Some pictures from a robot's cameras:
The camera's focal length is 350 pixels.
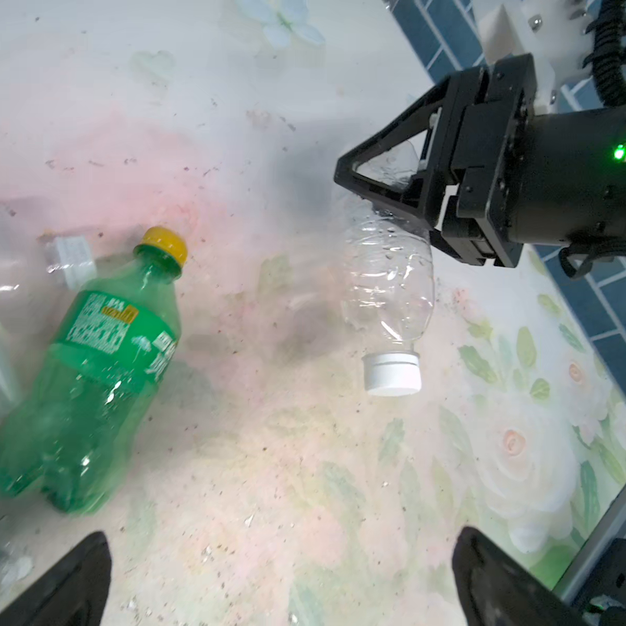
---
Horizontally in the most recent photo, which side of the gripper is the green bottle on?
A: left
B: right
A
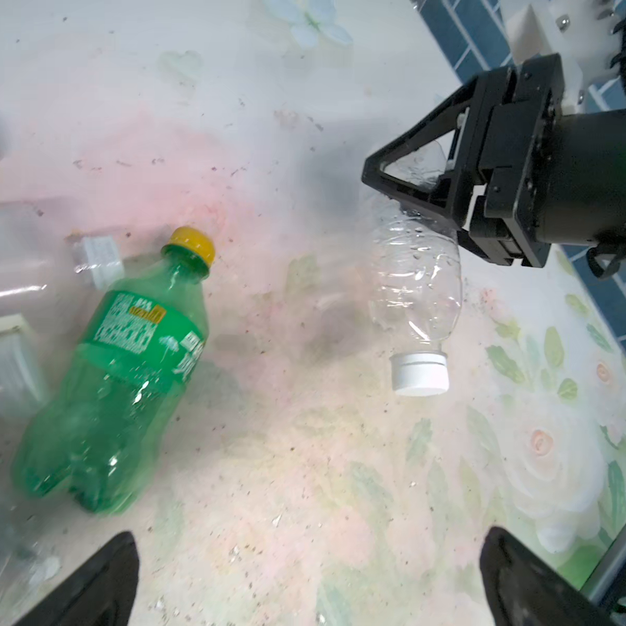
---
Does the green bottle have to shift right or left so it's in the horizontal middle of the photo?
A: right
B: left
A
